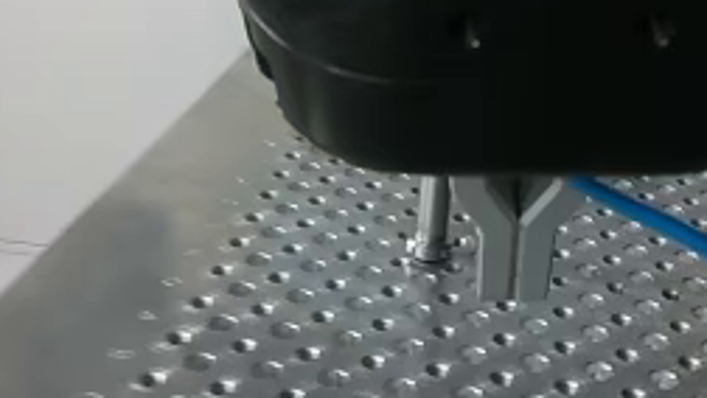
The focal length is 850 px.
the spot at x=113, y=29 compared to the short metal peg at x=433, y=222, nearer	short metal peg at x=433, y=222
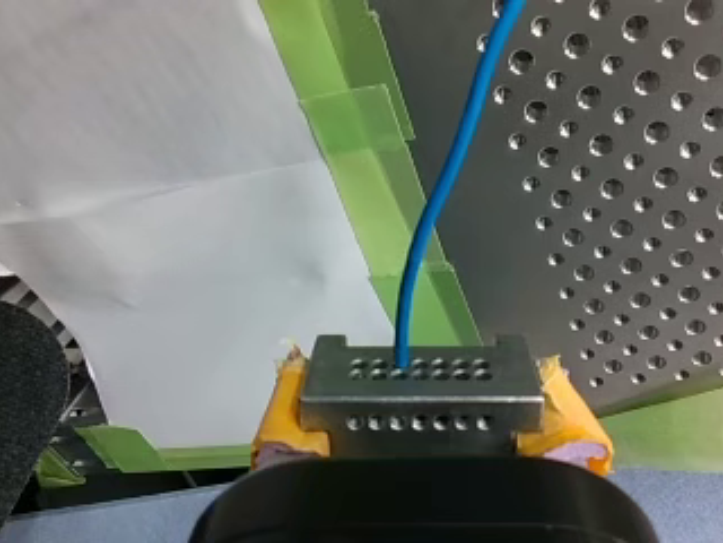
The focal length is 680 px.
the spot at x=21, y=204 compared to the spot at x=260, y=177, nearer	spot at x=260, y=177
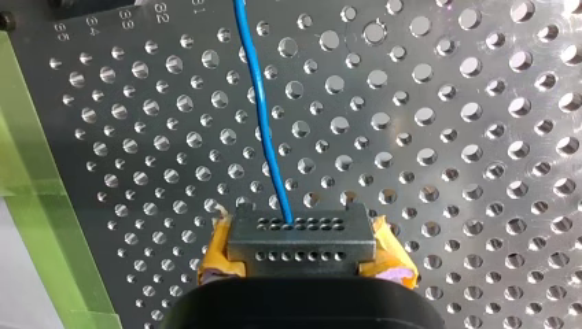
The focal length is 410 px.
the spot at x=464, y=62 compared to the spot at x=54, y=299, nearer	spot at x=464, y=62
